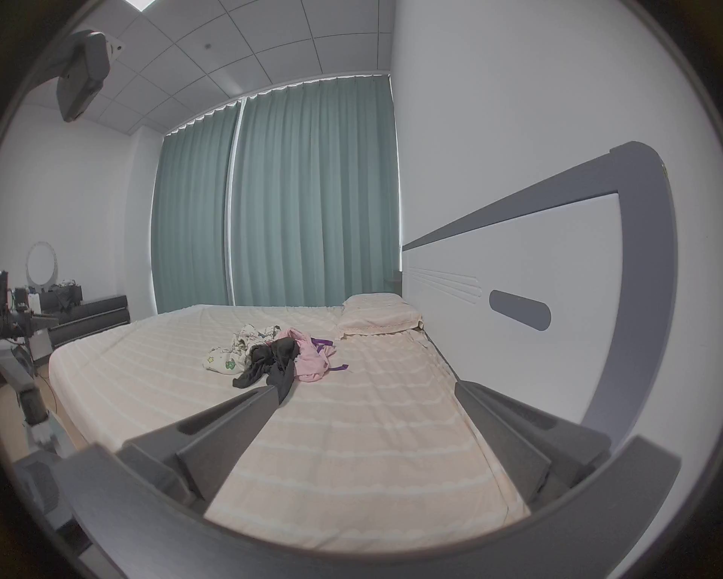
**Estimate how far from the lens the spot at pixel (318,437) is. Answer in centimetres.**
About 33.9 centimetres.

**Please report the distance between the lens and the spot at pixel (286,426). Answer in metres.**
0.363 metres from the camera.

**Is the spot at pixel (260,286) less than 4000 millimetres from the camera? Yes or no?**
Yes.

